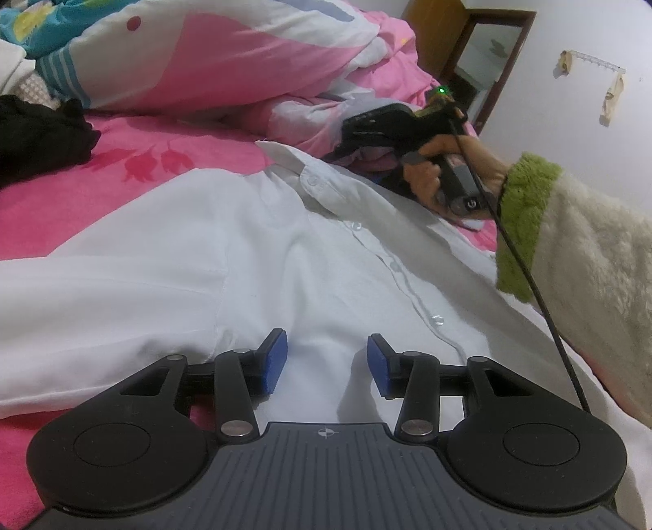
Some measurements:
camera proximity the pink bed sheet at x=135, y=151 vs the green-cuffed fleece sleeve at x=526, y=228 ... the green-cuffed fleece sleeve
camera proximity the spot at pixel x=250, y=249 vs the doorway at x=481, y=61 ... the spot at pixel x=250, y=249
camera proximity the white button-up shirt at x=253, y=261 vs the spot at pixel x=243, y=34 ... the white button-up shirt at x=253, y=261
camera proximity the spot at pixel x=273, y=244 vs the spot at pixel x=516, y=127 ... the spot at pixel x=273, y=244
